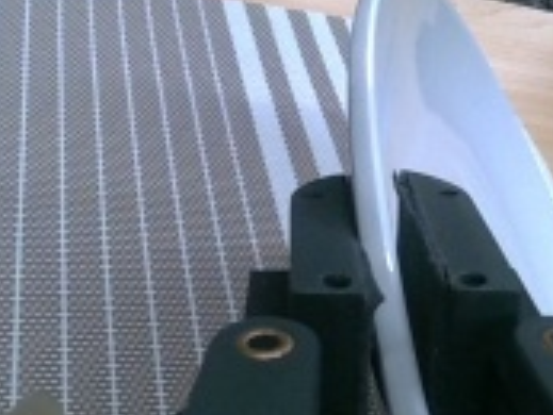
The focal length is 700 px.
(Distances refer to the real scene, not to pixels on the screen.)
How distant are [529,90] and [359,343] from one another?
0.34 m

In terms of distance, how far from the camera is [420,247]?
8.9cm

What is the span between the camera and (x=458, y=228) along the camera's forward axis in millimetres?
91

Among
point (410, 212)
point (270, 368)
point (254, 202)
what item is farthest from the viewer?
point (254, 202)

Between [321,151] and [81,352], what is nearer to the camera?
[81,352]

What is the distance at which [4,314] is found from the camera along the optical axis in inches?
7.71

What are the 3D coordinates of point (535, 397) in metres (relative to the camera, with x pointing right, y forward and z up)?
(0.025, 0.065, -0.018)

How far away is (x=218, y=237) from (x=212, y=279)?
18 millimetres

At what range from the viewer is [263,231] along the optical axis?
24.7 cm

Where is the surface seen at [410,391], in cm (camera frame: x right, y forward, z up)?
(1.6, 8.1, -2.2)

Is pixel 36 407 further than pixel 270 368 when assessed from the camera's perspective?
Yes

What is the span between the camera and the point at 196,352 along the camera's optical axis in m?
0.21

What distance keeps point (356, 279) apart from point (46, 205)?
0.544 feet

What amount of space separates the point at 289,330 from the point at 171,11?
269 millimetres

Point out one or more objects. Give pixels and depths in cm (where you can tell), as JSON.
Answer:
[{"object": "striped placemat", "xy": [20, 161], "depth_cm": 23.3}, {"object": "white plate", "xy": [423, 84]}]

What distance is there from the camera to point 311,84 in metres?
0.32

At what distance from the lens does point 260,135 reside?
0.28m

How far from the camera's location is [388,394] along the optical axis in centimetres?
8.2
